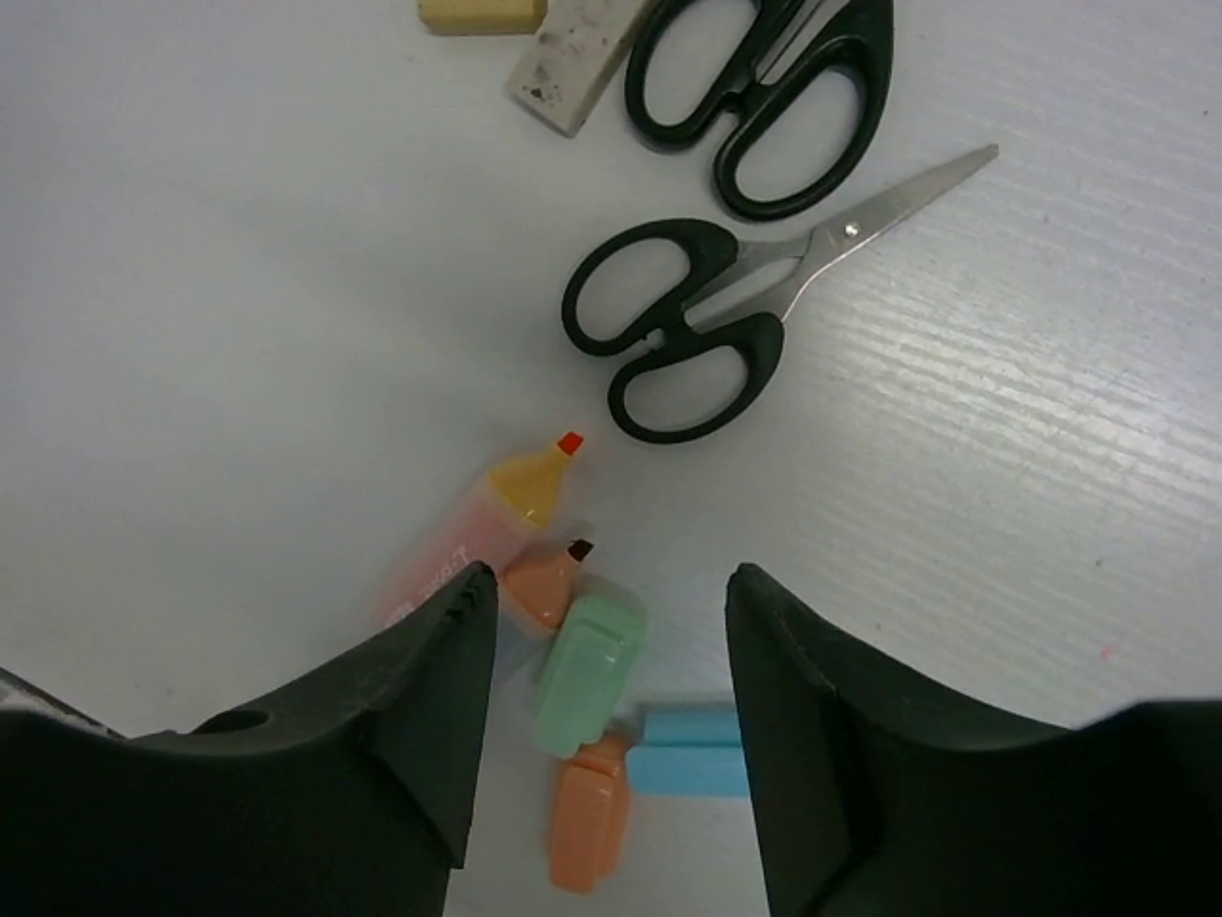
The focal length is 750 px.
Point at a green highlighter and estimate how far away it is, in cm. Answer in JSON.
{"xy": [592, 658], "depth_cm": 20.8}
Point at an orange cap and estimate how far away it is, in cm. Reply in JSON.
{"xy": [592, 788], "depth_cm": 21.4}
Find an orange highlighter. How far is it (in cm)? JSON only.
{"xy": [506, 511], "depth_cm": 21.1}
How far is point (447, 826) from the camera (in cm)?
9.5
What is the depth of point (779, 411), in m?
0.203
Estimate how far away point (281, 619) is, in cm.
24.5
